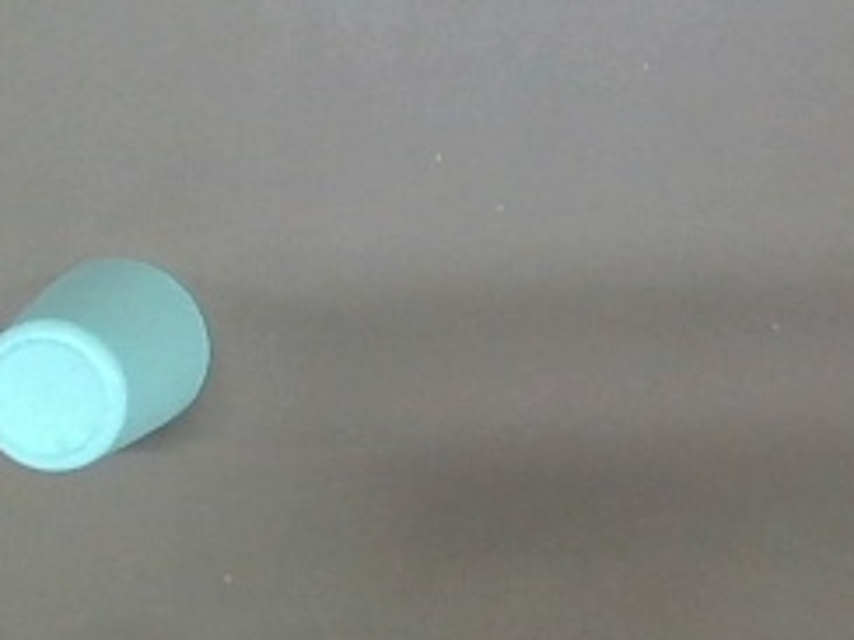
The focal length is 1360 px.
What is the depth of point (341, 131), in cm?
55.3
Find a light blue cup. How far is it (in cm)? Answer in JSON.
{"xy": [103, 358], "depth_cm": 48.4}
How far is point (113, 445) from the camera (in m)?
0.494
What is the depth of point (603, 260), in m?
0.557
